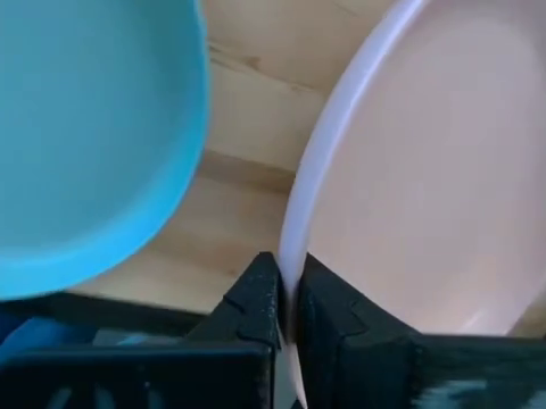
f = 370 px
1. what is distance of the peach-pink plate @ (447, 170) to the camera
(Unit: centimeters) Round it.
~15 cm
2. Estimate the distance from the camera to point (303, 289). (Unit: centimeters) Round it.
~8 cm
3. Is distance camera to point (480, 263) smaller than 8 cm?
Nope
4. How far is point (279, 96) away from the peach-pink plate @ (447, 170), in centimeters? Round it.
~8 cm
5. Guess how far point (400, 323) is from the lens. (Unit: centimeters) Round it.
~7 cm
6. Given point (279, 96) and point (236, 266), return the one closer to the camera.
Point (279, 96)
7. What's the depth of point (232, 106) in this frame, in centimeters? Round it.
~16 cm
